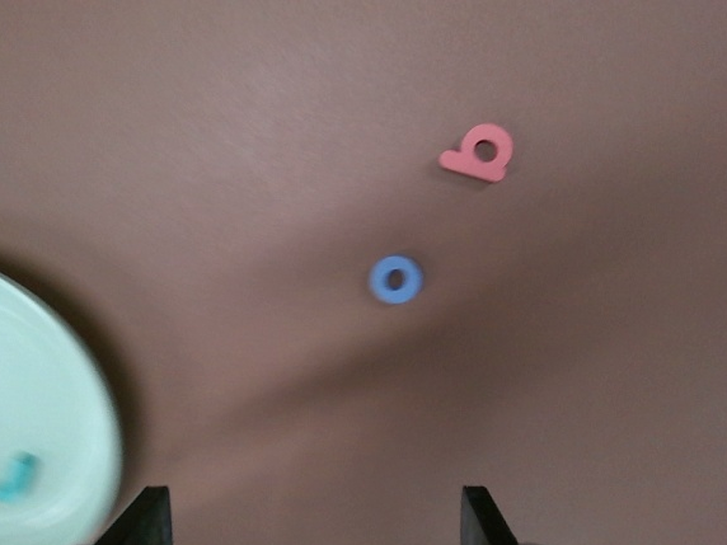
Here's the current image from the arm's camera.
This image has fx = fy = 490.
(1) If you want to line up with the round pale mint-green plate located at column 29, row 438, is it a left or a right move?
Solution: left
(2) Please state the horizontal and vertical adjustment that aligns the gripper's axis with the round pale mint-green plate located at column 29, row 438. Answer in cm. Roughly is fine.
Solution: left: 17cm; down: 2cm
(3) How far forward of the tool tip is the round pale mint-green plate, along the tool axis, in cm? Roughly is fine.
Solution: 11cm
